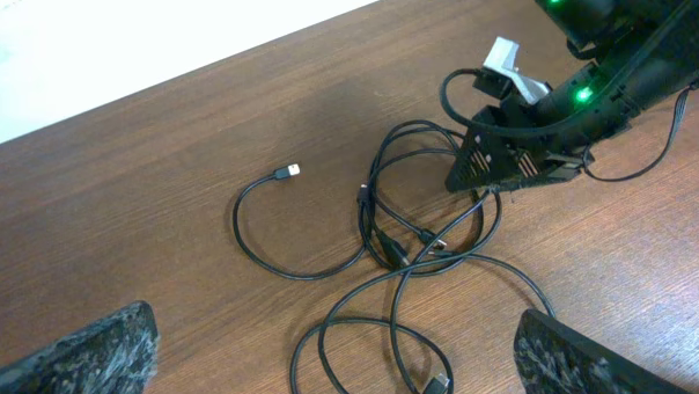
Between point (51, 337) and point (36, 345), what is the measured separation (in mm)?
16

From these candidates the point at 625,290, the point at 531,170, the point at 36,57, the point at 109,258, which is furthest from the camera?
the point at 36,57

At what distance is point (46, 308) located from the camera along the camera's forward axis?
1.384 ft

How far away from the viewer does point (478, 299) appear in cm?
40.8

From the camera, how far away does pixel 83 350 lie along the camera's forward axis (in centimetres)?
6.7

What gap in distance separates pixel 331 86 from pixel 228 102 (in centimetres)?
15.8

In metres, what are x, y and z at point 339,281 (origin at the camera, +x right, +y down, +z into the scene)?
(-0.011, 0.094, 0.424)

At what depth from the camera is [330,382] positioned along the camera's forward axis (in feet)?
1.23

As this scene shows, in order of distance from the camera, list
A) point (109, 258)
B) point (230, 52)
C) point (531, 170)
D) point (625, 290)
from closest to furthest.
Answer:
point (531, 170)
point (625, 290)
point (109, 258)
point (230, 52)

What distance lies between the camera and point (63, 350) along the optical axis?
0.217 feet

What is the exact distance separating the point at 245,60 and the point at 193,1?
11.2cm

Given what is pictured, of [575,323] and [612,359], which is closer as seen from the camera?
[612,359]

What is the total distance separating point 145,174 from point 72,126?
0.17m

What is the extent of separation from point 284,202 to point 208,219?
0.317 ft

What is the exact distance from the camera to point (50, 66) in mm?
498

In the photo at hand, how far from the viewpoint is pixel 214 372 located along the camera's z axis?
38.3cm

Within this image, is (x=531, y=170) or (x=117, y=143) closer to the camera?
(x=531, y=170)

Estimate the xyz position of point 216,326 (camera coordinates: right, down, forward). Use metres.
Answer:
(-0.144, 0.140, 0.405)

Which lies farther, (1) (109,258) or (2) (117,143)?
(2) (117,143)

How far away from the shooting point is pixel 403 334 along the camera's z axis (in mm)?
394

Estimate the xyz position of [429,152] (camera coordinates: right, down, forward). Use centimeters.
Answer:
(10.6, -5.9, 50.1)

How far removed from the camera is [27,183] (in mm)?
509

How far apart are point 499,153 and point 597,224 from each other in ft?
0.69
